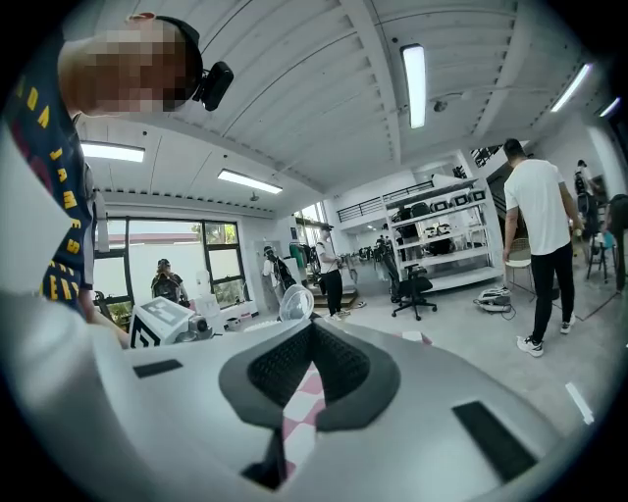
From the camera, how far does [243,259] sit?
3774 millimetres

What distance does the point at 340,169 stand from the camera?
9.763 feet

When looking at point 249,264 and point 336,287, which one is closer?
point 336,287

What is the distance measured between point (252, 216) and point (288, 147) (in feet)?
8.35

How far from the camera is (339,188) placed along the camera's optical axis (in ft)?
11.51

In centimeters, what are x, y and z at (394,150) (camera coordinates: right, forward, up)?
(155.4, 233.6, 186.7)

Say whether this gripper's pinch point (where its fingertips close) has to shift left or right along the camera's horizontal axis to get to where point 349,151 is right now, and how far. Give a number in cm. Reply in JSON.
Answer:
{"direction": "right", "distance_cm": 66.7}

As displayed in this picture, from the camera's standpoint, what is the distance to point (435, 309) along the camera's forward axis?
5.537 feet

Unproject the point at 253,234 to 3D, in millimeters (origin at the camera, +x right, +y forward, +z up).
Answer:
(-1708, 4010, 361)

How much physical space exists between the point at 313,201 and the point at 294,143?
1.93 meters

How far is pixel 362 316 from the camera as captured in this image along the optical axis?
231.9 cm

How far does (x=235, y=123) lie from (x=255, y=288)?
11.116ft

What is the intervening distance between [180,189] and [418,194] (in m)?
4.43

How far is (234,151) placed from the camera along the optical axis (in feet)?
5.27

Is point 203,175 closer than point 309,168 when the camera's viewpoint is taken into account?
Yes

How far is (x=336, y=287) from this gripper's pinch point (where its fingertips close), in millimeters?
2672

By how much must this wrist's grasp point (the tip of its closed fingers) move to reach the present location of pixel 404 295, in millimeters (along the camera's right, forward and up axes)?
(1292, 1746, -629)

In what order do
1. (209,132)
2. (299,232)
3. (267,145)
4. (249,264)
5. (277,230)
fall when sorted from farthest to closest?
(299,232) > (277,230) > (249,264) > (267,145) > (209,132)

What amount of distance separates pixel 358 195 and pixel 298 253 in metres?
4.62

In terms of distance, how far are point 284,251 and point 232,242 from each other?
1.70 meters

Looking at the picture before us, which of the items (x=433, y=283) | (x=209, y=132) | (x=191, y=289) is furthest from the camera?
(x=191, y=289)

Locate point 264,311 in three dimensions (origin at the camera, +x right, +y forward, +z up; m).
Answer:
(-1.250, 3.466, -1.613)

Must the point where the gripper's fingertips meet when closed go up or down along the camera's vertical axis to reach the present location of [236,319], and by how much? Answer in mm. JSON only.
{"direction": "down", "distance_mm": 1518}

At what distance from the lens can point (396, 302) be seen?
244.6 centimetres

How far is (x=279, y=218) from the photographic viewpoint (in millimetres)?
4666

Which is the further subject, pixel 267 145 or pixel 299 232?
pixel 299 232

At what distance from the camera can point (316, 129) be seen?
70.43 inches
